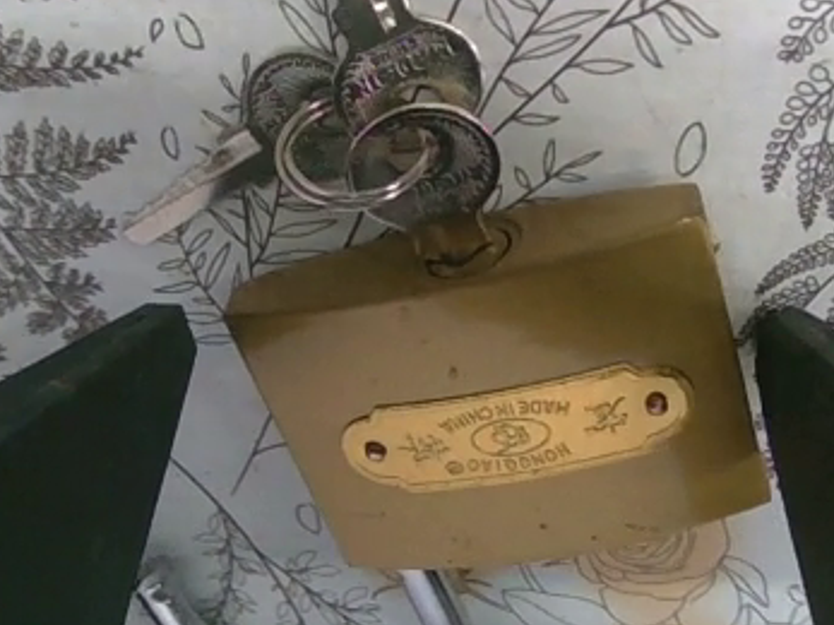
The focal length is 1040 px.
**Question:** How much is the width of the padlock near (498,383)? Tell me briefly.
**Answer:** The padlock near (498,383) is roughly 64 mm across.

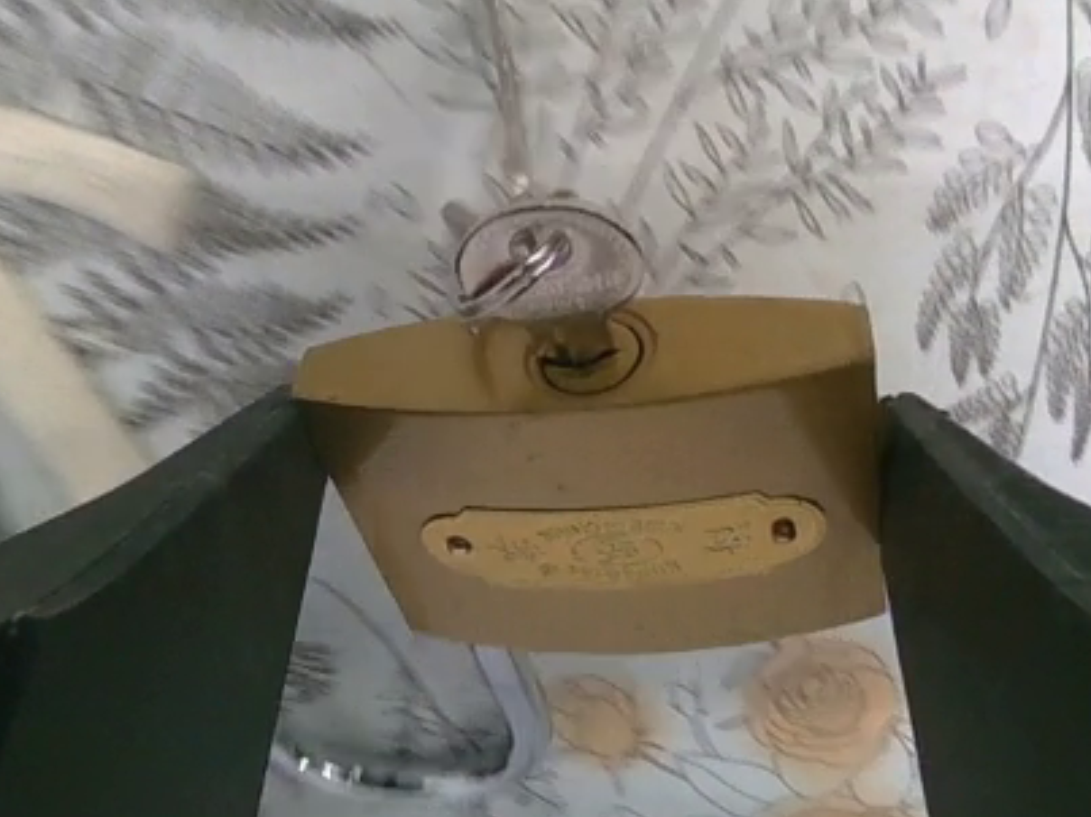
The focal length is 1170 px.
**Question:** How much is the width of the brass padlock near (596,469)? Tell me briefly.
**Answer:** The brass padlock near (596,469) is roughly 64 mm across.

